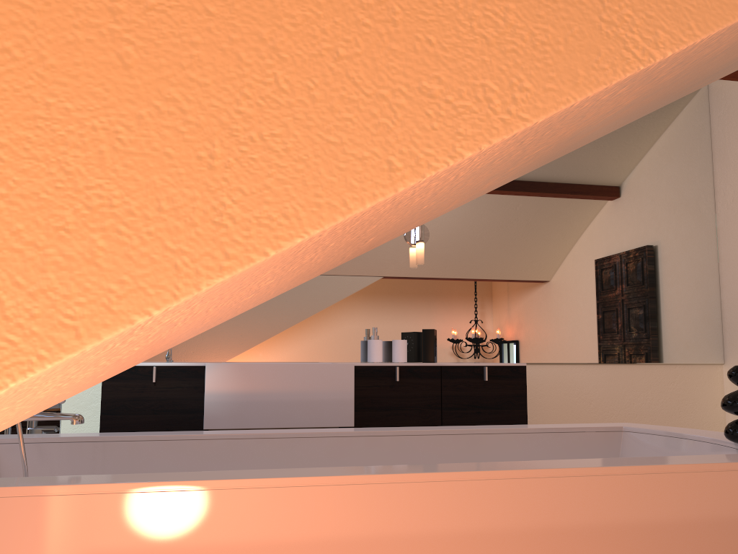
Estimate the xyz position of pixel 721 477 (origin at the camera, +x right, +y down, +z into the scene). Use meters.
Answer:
(0.74, 0.37, 1.35)

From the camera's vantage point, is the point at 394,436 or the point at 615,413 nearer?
the point at 394,436

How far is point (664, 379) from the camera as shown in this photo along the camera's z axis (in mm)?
3519

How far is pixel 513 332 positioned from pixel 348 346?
2.90 feet

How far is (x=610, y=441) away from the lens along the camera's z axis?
2055 mm

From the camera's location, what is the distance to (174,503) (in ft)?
3.73

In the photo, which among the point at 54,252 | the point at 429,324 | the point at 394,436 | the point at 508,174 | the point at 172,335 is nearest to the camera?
the point at 54,252

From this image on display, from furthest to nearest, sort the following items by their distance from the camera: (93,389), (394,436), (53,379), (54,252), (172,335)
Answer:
(93,389)
(394,436)
(172,335)
(53,379)
(54,252)

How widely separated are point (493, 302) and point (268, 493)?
7.76ft

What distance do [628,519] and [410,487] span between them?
18.3 inches

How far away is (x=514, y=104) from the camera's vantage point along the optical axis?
13.8 inches

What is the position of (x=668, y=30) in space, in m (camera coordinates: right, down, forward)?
(0.18, -0.16, 0.38)

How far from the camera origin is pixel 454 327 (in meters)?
3.30

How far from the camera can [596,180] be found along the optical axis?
3.56 metres

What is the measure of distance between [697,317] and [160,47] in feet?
12.5

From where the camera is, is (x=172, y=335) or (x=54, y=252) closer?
(x=54, y=252)

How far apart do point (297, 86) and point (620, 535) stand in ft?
4.13

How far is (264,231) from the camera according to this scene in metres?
0.31

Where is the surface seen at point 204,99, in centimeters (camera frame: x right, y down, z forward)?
(-8, -10, 32)

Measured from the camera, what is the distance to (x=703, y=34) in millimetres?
383

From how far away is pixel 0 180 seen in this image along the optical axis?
0.29 metres

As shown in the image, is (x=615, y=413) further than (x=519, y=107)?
Yes

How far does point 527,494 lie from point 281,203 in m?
1.10
